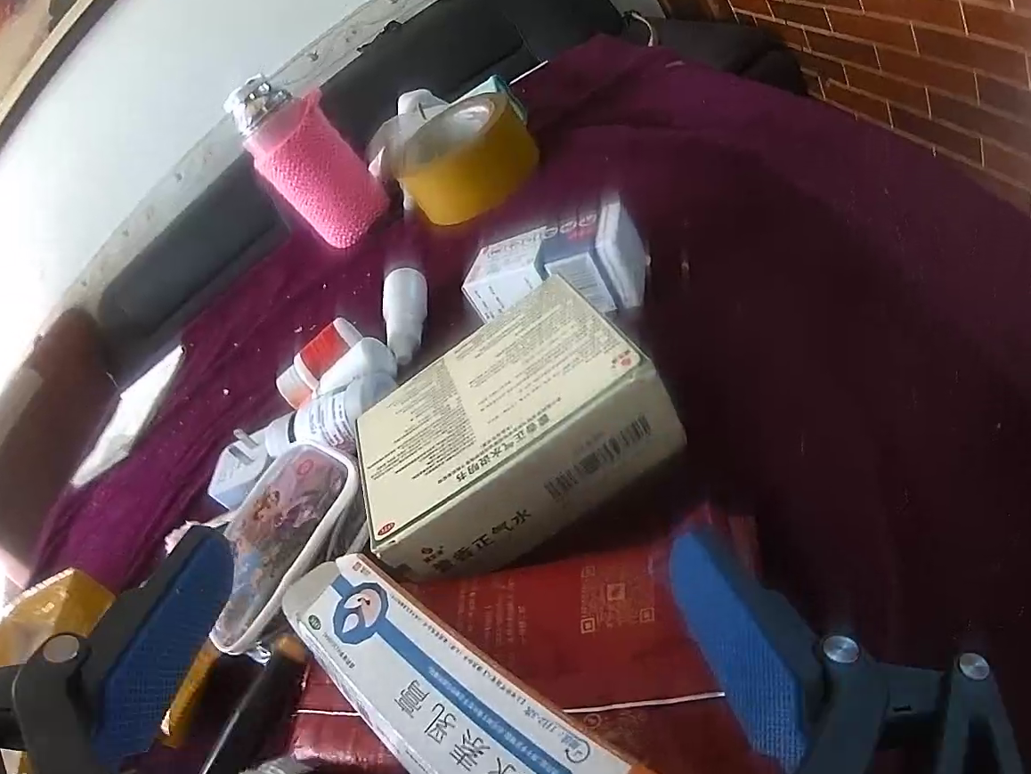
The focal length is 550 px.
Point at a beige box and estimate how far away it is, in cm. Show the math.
Pixel: (521, 438)
Edges: (369, 542), (640, 347)
Size in the image = √((640 − 369)² + (542 − 347)²) = 334 px
Real size ≈ 10.0 cm
Distance from the camera = focal length × real size / size in the image = 550 × 10.0 / 334 = 16.5 cm
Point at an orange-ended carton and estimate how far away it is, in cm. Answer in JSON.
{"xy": [494, 750], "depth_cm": 9.5}
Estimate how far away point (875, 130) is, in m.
0.184
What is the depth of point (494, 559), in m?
0.167
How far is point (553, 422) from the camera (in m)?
0.153
